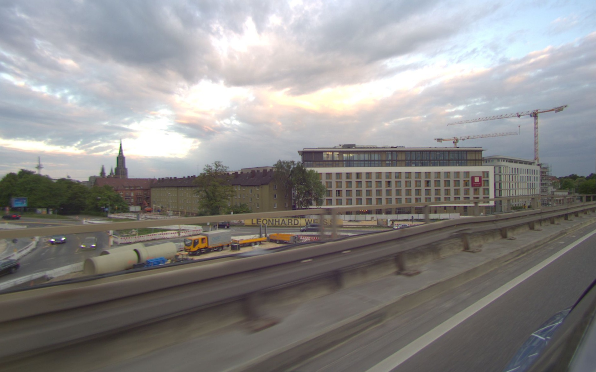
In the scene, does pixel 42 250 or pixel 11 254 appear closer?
pixel 11 254

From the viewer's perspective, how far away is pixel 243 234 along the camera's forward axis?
63.3 m

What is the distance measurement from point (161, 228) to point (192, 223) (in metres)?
13.2

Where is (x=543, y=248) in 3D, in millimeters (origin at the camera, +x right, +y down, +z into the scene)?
(5917, 1500, 7317)

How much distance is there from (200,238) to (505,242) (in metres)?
42.5

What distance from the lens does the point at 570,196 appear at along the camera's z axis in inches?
529

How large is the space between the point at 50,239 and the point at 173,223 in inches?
1016

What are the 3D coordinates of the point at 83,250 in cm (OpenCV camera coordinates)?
(-3189, 998, 4681)

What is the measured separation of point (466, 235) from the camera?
632 cm

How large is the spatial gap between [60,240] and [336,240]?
46657 millimetres

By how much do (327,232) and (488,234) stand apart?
2094 inches

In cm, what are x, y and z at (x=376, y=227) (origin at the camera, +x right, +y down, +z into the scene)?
(2009, 1056, 7497)

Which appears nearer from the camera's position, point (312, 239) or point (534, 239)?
point (534, 239)

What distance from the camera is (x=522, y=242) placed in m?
7.01

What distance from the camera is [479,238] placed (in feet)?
22.1

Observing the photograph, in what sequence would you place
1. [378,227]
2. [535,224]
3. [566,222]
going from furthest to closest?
[378,227], [566,222], [535,224]

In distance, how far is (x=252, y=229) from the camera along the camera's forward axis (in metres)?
70.0

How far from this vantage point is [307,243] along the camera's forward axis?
51791 millimetres

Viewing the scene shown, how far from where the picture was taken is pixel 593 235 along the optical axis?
9.26m

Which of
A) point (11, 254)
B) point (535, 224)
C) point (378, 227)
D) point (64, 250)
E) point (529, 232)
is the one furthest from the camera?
point (378, 227)

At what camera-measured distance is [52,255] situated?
43636mm

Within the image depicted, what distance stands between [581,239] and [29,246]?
6024cm

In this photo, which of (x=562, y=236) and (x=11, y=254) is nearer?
(x=562, y=236)
